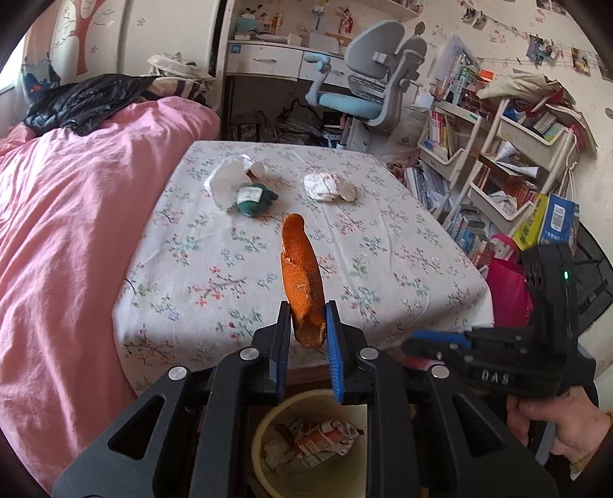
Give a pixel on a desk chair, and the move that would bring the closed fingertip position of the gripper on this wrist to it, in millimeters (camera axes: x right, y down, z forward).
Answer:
[368, 84], offset (268, -732, 667)

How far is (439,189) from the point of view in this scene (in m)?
1.01

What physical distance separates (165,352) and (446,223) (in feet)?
3.56

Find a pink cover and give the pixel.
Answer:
(69, 230)

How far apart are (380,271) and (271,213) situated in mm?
172

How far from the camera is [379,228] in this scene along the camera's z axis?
0.36 meters

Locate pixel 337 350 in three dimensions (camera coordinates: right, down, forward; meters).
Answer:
(0.012, 0.038, 0.083)

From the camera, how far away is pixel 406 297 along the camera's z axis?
26.1 cm

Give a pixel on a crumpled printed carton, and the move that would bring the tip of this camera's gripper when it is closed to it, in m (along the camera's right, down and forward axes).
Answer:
[326,441], offset (0.042, 0.345, 0.224)

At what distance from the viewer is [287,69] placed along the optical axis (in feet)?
3.41

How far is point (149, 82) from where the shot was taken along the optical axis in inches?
21.63

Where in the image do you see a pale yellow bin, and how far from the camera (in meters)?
(264,425), 0.263 meters

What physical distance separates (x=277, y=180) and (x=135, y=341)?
0.35 meters

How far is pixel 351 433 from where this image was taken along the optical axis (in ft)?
1.17

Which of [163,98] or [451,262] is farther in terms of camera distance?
[163,98]

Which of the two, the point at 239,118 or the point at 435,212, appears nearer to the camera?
the point at 435,212

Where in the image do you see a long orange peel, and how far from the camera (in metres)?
(301, 268), 0.125 metres

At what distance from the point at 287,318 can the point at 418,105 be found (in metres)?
1.67

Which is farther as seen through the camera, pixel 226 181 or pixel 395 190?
pixel 395 190

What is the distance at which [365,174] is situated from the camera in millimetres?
525

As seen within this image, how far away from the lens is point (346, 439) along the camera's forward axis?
34.9cm

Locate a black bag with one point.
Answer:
(88,102)

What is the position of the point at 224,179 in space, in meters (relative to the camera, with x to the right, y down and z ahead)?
(-0.116, -0.101, 0.315)
